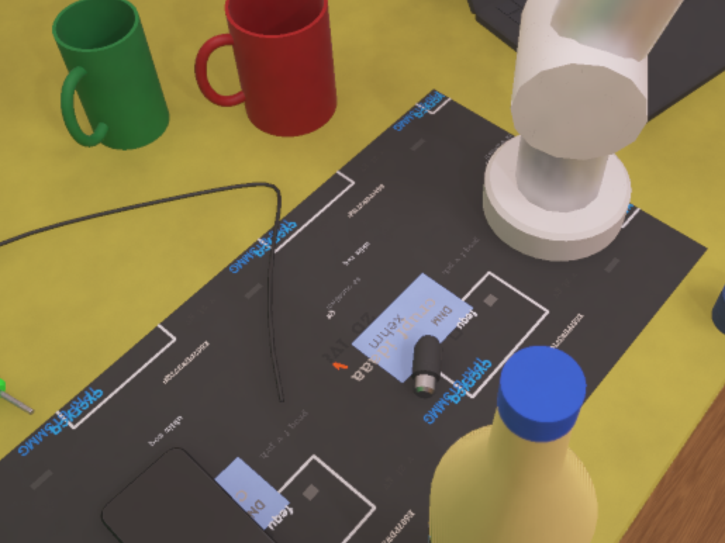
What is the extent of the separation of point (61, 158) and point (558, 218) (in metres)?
0.432

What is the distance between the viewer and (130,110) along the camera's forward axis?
0.762 meters

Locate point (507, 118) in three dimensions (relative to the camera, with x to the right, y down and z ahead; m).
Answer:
(0.130, -0.137, 0.800)

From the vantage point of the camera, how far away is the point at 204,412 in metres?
0.649

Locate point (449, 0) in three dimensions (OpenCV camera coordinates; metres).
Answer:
(0.088, -0.273, 0.895)

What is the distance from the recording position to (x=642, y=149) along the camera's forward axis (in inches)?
30.40

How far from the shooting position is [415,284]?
702mm

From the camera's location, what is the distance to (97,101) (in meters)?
0.750

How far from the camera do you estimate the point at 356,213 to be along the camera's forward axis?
0.745 meters

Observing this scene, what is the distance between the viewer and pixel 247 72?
2.458ft

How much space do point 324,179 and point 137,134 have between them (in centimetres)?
16.8

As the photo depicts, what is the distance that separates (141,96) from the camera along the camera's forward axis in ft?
2.489

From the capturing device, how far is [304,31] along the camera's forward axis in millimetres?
709

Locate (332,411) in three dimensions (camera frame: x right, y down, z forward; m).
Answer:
(-0.021, 0.100, 0.645)

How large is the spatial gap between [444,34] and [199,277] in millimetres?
349

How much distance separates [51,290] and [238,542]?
263 millimetres
